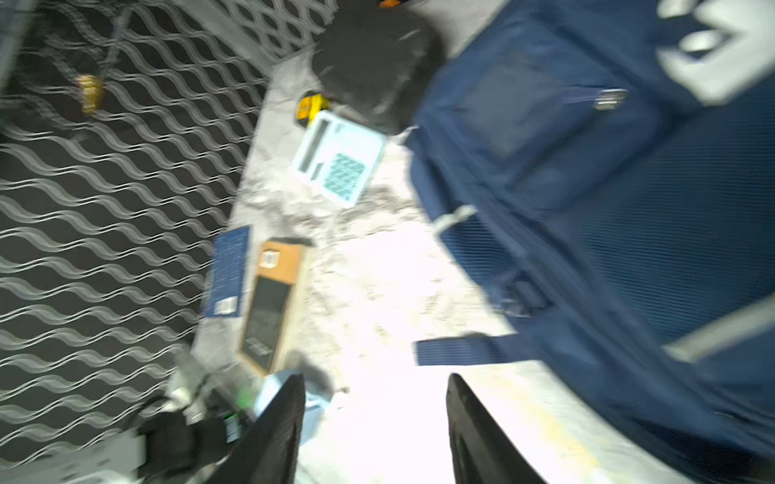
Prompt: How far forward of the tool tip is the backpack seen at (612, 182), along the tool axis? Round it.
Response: approx. 14 centimeters

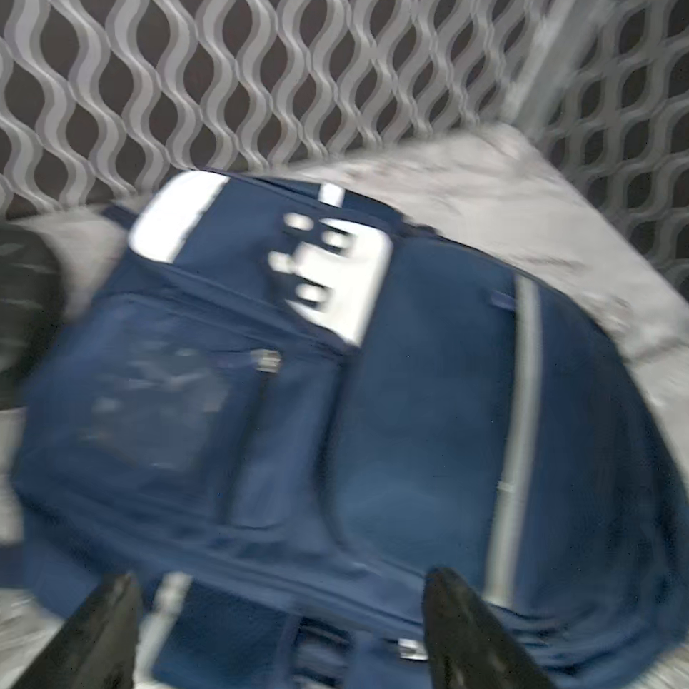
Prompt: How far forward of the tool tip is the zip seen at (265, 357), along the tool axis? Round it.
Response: approx. 22 centimeters

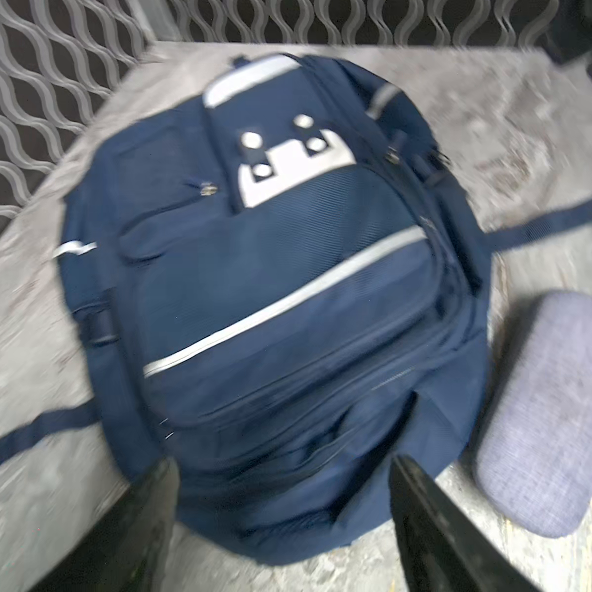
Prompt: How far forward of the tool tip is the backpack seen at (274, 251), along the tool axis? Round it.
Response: approx. 19 centimeters

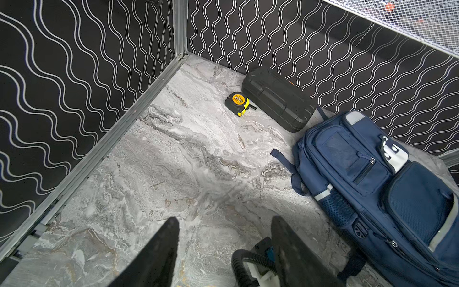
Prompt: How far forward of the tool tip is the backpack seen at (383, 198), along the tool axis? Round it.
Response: approx. 20 centimeters

